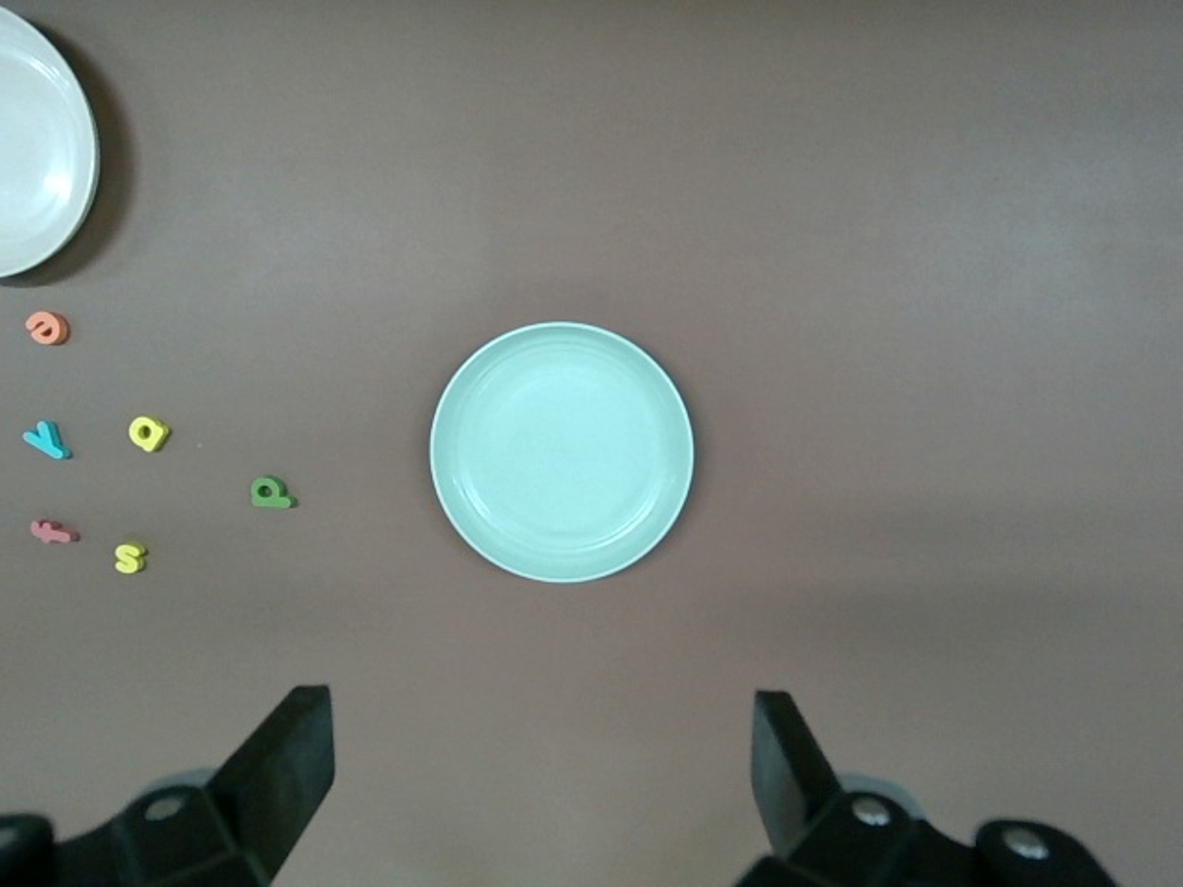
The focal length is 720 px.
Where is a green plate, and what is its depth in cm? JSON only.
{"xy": [561, 429], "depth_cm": 55.3}
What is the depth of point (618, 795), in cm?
60.0
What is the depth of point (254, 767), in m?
0.117
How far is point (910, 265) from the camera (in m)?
0.530
